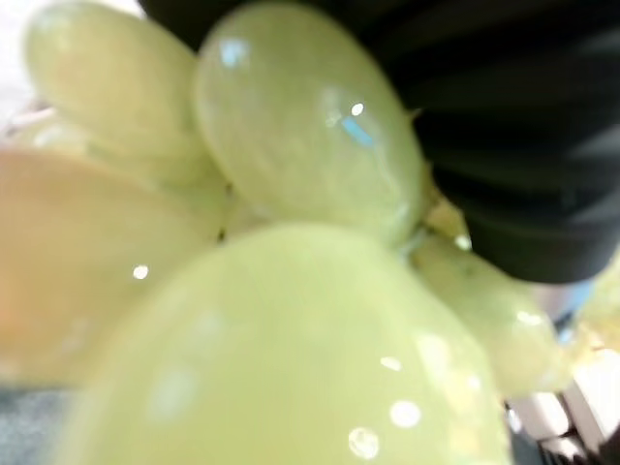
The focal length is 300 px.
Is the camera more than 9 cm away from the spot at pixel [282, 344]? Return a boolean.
false
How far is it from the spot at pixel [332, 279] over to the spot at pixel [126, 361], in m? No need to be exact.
0.05
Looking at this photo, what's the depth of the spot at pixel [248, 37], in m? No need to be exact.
0.06
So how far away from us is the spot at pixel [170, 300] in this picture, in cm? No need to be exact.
7
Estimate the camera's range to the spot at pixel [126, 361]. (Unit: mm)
66
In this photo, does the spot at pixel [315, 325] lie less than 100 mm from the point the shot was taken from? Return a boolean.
true
